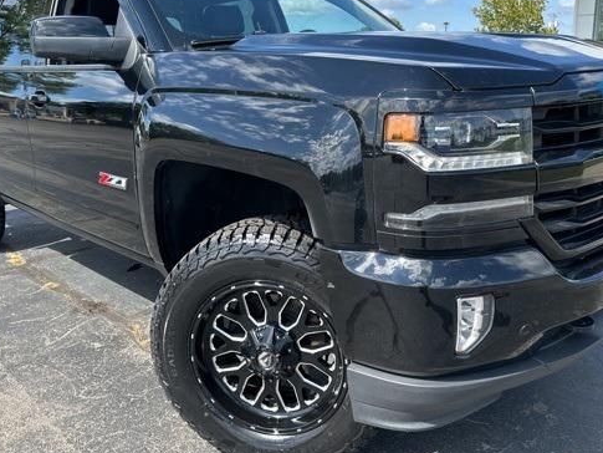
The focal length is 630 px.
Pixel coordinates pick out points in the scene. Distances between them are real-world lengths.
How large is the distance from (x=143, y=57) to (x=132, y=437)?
154 centimetres

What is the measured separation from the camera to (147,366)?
3.12 metres

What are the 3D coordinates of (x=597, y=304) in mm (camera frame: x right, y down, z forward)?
(954, 250, 2039)

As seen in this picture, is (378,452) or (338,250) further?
(378,452)

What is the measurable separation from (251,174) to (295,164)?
0.77 feet

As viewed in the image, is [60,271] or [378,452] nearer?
[378,452]

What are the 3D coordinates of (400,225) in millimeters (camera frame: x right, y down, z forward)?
(279, -2, 1771)

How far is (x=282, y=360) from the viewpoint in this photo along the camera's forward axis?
7.46ft

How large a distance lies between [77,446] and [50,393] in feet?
1.57

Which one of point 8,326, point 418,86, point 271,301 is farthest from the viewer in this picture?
point 8,326

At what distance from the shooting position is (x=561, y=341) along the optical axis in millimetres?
2050

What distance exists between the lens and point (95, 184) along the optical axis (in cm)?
304

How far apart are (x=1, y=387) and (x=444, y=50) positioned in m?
2.45

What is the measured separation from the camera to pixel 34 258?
4915 mm

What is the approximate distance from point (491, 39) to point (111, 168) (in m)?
1.73

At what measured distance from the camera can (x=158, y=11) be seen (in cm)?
274

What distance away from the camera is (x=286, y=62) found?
206 centimetres

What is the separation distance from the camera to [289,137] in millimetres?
1965

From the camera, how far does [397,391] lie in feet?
6.18

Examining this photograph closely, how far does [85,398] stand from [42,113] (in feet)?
4.94

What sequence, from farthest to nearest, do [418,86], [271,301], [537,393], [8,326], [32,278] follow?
[32,278]
[8,326]
[537,393]
[271,301]
[418,86]

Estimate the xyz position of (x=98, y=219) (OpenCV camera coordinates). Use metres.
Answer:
(-1.02, -0.04, 3.16)

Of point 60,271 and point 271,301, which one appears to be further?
point 60,271
